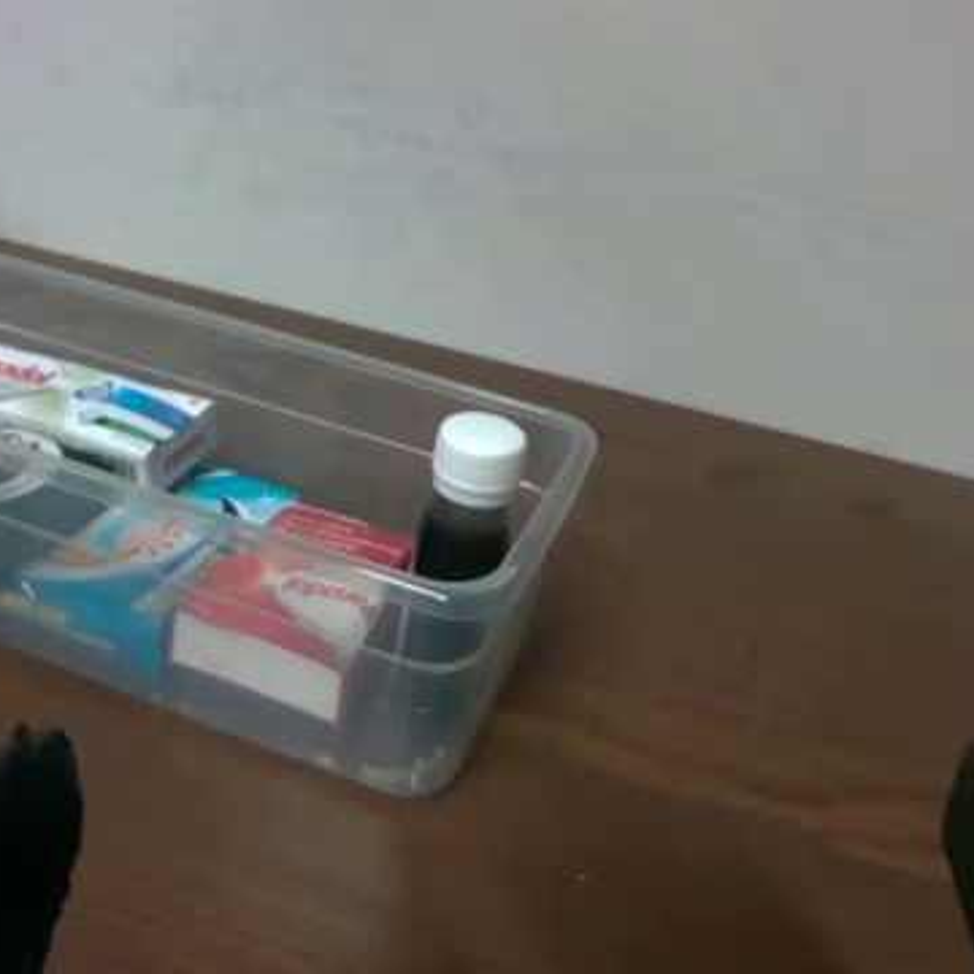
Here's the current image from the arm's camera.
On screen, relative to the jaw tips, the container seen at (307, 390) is higher.
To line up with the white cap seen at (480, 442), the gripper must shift left.
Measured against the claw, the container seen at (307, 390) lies left.
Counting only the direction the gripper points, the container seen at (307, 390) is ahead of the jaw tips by 0.28 meters.
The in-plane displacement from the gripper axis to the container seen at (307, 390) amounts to 0.09 meters to the left and 0.05 meters down.
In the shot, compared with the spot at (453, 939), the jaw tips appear higher.
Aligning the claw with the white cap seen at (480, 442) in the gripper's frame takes 0.01 meters to the left and 0.03 meters down.
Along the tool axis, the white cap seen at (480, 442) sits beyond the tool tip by 0.19 meters.
